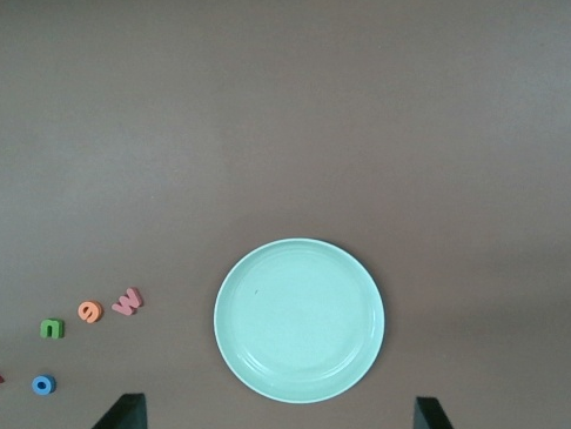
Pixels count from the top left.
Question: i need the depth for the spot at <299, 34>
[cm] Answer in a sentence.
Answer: Looking through the camera, the spot at <299, 34> is about 52.5 centimeters away.

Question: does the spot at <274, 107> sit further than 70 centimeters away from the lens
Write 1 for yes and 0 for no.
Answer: 0

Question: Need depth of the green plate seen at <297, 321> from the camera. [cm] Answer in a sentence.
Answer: The distance between the lens and the green plate seen at <297, 321> is 54.2 centimeters.

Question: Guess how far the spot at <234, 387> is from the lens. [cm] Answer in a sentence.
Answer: The distance from the camera to the spot at <234, 387> comes out to 56.1 centimeters.

